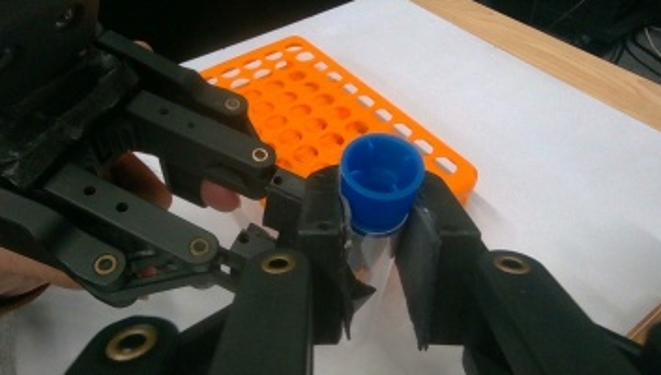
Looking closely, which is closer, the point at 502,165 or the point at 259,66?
the point at 502,165

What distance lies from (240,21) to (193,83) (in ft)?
3.38

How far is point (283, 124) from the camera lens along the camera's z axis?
31.7 cm

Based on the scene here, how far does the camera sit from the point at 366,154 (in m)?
0.07

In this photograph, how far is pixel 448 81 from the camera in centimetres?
41.3

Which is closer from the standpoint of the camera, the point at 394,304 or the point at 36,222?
the point at 36,222

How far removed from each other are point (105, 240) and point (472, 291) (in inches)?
3.67

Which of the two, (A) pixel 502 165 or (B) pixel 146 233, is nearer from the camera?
(B) pixel 146 233

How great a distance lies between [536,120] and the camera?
0.36 metres

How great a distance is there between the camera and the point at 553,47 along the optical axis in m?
0.47

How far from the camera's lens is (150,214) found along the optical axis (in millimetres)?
108

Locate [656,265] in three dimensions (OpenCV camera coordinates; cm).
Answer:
(21.2, 5.1, 26.4)

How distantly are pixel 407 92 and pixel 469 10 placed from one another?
23.6 cm

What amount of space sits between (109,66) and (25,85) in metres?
0.03

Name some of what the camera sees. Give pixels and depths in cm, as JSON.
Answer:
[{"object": "cap", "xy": [381, 182], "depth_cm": 7.7}]

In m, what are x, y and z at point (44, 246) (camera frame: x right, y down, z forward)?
(-0.071, 0.015, 0.100)

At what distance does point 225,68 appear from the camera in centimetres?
37.4

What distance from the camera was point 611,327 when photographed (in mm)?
241
